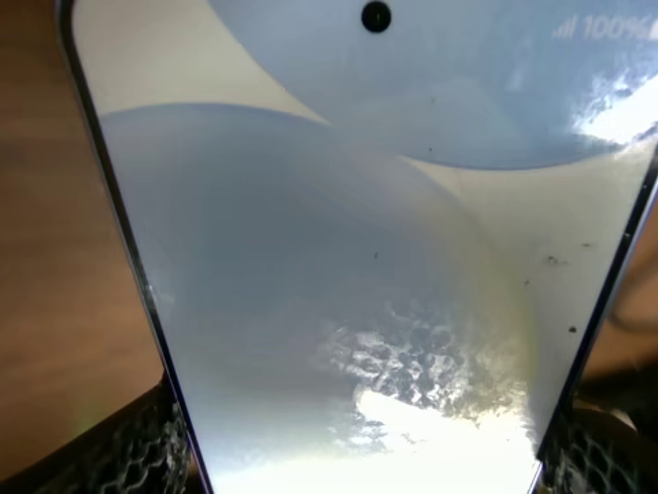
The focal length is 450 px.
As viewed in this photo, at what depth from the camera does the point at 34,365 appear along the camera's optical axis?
181 mm

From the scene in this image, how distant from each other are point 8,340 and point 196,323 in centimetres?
12.2

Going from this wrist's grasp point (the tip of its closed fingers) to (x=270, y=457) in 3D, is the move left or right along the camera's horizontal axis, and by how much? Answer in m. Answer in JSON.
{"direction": "left", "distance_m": 0.021}

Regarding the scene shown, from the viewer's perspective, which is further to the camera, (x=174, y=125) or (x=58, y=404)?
(x=58, y=404)

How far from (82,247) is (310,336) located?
0.089 meters

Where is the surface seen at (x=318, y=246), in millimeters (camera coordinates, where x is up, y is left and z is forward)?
(0, 1, 71)

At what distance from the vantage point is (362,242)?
0.229ft

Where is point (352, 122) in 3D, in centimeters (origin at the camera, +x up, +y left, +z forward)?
(1.7, -0.3, 6.1)

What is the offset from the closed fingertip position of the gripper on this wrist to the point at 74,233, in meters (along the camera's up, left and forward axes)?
(0.038, 0.079, 0.037)

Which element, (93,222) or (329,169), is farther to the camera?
(93,222)

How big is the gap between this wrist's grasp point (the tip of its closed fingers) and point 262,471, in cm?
2.9

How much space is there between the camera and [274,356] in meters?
0.083

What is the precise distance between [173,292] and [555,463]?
8.0 centimetres

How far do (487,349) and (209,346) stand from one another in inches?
1.97

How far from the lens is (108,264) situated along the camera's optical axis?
0.473 ft

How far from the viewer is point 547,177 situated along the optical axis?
0.199 ft

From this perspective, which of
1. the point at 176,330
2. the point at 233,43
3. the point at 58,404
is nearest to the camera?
the point at 233,43

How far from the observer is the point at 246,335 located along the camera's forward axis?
3.21 inches

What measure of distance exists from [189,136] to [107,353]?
150mm

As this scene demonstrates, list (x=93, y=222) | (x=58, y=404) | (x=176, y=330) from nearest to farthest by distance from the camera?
(x=176, y=330)
(x=93, y=222)
(x=58, y=404)

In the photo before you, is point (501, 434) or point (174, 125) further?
point (501, 434)

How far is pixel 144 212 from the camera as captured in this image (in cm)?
7.1

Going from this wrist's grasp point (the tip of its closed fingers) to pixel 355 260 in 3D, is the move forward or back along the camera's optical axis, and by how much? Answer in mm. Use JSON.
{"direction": "back", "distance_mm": 23}

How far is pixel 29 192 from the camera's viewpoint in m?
0.117

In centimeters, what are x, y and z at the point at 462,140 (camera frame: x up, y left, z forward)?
(1.5, -1.8, 5.9)

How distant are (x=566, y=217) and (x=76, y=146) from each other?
0.106 m

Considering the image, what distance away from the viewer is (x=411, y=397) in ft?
0.278
